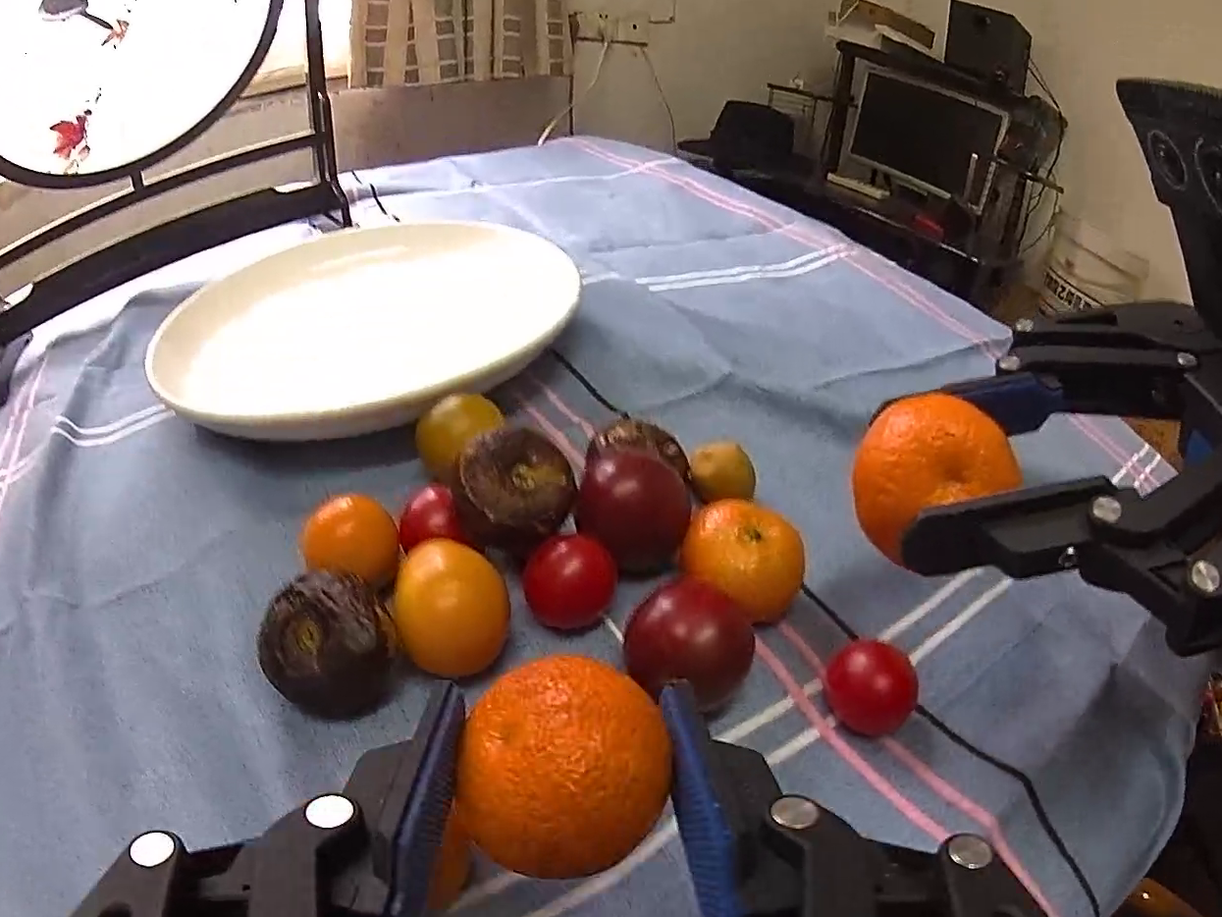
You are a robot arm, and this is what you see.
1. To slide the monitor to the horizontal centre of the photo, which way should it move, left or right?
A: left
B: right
A
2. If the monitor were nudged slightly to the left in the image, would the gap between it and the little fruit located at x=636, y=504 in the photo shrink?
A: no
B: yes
B
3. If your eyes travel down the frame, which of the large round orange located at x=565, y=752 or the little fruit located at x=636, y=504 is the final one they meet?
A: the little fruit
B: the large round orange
B
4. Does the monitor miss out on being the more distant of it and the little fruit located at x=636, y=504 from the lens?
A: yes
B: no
B
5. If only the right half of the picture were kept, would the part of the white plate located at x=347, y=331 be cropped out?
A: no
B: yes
B
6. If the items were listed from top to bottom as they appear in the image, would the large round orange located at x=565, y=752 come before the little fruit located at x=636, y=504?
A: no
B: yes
A
